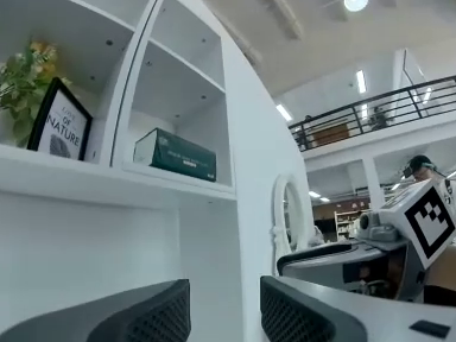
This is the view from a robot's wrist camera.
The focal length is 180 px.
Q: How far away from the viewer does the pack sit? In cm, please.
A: Around 31.8 cm.
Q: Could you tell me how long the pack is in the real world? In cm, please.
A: 17.3 cm.
